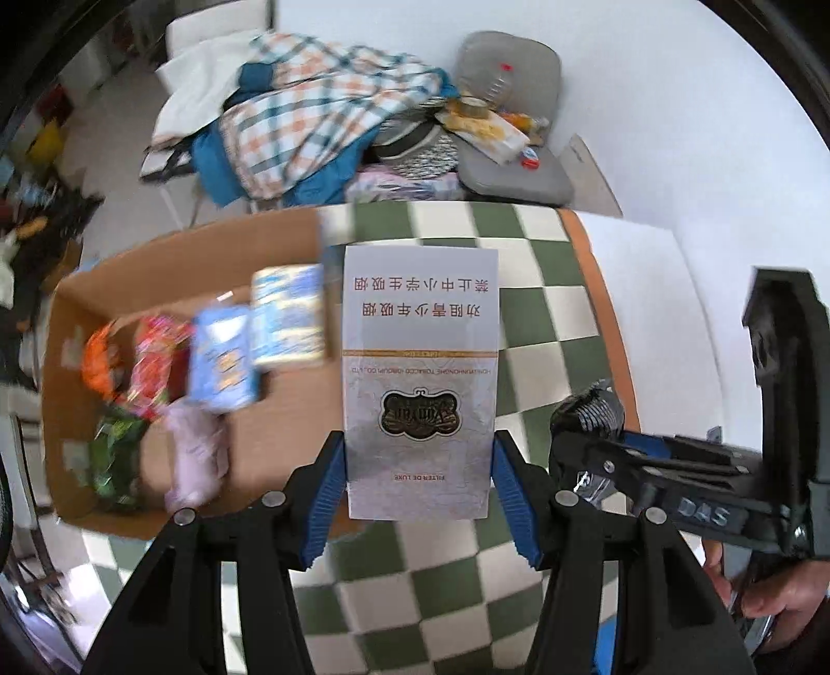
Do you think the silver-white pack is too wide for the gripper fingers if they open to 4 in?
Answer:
No.
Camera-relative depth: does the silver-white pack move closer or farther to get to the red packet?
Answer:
Farther.
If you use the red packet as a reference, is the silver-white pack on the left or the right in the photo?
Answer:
Right.
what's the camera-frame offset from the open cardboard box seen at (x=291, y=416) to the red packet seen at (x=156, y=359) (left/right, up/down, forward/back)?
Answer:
5.8 in left; 2.3 in up; 1.8 in back.
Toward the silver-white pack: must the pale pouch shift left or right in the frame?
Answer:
Right.
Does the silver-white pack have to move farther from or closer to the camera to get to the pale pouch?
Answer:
Farther.
